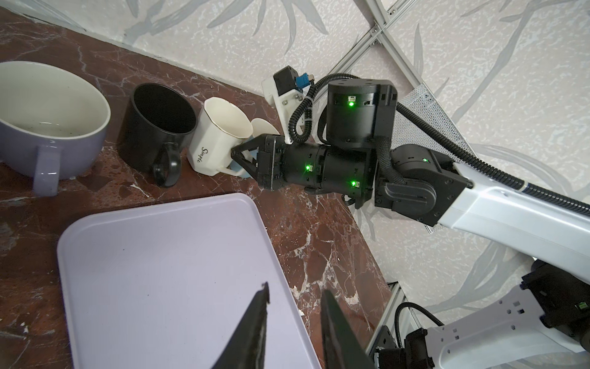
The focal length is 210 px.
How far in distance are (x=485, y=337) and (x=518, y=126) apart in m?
0.510

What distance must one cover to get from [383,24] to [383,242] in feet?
2.262

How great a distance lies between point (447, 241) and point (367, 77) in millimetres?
578

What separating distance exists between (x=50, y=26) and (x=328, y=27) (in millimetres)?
611

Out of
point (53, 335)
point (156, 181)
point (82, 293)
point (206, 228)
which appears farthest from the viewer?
point (206, 228)

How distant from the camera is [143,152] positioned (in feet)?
0.936

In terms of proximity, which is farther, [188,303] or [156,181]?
[156,181]

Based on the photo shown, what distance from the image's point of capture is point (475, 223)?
223 millimetres

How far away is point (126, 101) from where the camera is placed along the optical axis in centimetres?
34.9

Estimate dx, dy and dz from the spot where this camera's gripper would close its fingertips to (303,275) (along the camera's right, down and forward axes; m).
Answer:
(0.020, 0.133, 0.347)

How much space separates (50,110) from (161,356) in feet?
0.970

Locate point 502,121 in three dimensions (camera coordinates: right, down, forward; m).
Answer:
(0.557, -0.154, 0.551)

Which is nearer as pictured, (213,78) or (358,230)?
(213,78)

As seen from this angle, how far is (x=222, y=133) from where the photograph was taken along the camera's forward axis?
31.1cm

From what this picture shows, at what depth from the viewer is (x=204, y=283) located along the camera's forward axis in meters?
0.299

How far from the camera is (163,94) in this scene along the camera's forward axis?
0.301m

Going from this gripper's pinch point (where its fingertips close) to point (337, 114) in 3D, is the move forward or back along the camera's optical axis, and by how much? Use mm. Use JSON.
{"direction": "forward", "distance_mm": 119}

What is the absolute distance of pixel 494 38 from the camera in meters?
0.549

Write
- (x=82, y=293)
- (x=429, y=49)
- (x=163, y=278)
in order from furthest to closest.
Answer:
(x=429, y=49) → (x=163, y=278) → (x=82, y=293)

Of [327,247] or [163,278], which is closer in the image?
[163,278]

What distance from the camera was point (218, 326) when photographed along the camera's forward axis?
0.286 m

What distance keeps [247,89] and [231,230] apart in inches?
18.27

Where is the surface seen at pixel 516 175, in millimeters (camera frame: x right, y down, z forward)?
(585, -21, 541)

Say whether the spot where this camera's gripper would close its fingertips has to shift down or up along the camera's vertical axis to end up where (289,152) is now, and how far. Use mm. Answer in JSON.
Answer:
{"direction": "up", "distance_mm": 88}

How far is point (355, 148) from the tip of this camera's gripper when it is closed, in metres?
0.173

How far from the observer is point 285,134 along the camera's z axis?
268 millimetres

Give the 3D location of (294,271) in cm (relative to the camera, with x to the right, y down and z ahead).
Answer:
(0.1, 17.1, 43.0)
